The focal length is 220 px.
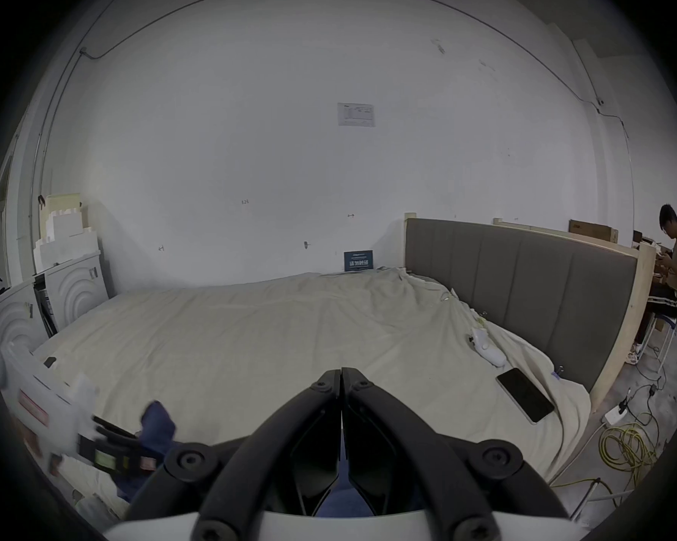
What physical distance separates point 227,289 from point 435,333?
1.022 meters

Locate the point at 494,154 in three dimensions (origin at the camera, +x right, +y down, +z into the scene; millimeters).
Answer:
(1204, -920, 1237)

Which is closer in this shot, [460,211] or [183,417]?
[183,417]

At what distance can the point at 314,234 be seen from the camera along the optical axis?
124.0 cm

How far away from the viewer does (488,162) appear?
1.250 metres

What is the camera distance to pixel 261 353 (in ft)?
1.709

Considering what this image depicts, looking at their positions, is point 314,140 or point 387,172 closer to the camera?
point 314,140

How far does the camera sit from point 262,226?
3.896 feet

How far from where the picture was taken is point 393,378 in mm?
416

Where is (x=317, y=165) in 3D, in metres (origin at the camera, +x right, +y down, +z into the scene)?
(-0.125, -0.604, 1.143)

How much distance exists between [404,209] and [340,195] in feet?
1.337

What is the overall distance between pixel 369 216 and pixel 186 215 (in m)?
1.136

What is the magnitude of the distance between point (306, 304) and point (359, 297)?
0.693 feet

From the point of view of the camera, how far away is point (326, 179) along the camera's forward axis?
1.171 m

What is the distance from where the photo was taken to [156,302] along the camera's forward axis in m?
0.870

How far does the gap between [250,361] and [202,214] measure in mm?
1037

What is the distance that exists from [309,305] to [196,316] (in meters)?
0.463

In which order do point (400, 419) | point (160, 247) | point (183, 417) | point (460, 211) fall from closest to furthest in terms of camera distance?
1. point (400, 419)
2. point (183, 417)
3. point (160, 247)
4. point (460, 211)

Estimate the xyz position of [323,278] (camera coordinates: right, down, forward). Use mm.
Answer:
(-80, 40, 1144)

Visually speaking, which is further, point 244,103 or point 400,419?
point 244,103

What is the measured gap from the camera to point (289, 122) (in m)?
1.052

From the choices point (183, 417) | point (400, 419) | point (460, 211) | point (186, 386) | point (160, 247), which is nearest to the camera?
point (400, 419)

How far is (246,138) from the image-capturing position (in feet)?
3.416
